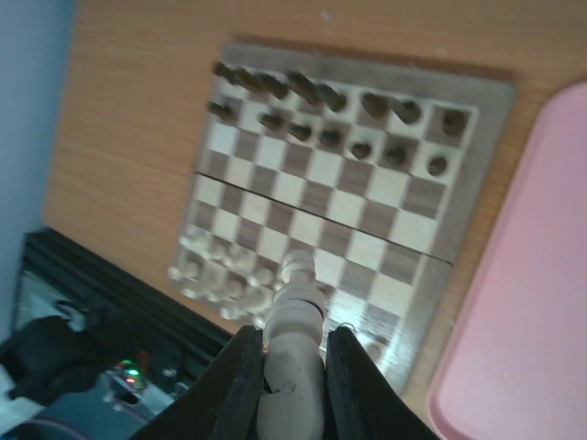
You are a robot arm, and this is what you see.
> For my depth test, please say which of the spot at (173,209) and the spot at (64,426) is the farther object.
My answer is the spot at (64,426).
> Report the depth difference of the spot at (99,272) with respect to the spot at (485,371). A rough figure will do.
by 232 mm
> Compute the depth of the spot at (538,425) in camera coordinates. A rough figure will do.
283 mm or so.
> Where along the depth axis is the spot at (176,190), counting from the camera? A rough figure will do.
Roughly 454 mm from the viewpoint.
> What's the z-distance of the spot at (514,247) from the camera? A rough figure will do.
The spot at (514,247) sits about 283 mm away.
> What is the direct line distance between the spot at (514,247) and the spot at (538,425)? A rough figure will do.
Close to 143 mm.
